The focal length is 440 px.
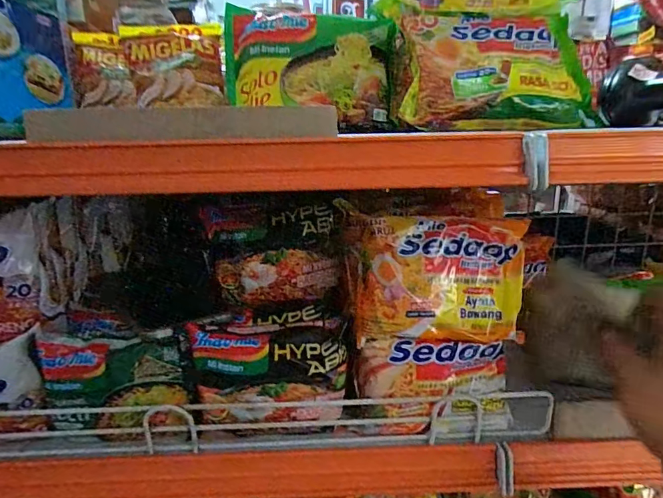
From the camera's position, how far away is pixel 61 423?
14.05 inches

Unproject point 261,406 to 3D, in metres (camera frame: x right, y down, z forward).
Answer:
(-0.057, 0.127, 0.353)

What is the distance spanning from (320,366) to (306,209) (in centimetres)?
14.2

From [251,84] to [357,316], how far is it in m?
0.210

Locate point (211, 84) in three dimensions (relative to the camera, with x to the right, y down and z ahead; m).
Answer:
(-0.109, -0.148, 0.392)

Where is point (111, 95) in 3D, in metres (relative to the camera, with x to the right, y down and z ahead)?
(-0.225, -0.157, 0.445)

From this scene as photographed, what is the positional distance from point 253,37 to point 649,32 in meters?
0.556

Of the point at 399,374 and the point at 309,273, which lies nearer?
the point at 399,374

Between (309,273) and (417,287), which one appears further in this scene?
(309,273)

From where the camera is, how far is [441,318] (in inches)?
13.78

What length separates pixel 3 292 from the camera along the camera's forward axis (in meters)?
0.333

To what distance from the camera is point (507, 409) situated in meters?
0.371

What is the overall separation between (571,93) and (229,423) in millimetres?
372

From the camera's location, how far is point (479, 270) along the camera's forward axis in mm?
363

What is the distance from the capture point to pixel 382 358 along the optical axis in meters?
0.359

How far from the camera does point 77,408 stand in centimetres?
35.3

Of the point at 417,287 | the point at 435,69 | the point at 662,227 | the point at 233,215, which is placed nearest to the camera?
the point at 435,69

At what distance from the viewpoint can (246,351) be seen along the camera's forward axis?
1.118 ft

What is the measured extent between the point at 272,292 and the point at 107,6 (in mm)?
432

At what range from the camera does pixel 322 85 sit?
35.1 centimetres

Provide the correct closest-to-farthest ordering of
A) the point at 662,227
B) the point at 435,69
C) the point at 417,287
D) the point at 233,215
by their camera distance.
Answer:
the point at 435,69
the point at 417,287
the point at 233,215
the point at 662,227

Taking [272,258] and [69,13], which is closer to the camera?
[272,258]

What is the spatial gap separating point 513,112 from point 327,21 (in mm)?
166
